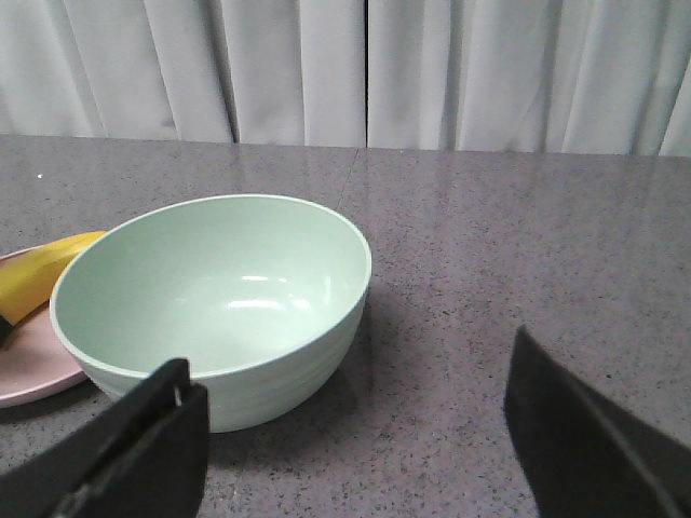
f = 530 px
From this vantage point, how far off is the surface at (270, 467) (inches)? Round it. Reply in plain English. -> Depth: 13 in.
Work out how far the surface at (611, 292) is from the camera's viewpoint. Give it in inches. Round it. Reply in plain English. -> About 18 in.
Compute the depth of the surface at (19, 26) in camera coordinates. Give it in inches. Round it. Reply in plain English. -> Estimated at 30 in.
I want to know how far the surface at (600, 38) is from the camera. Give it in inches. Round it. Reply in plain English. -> It's about 25 in away.
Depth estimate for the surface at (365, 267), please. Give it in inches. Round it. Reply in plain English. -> Roughly 13 in.
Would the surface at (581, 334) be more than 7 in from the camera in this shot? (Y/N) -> Y
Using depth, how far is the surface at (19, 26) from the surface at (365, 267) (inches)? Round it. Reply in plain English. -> I'd say 28 in.
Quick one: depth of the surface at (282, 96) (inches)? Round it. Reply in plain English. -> Somewhere near 30 in.
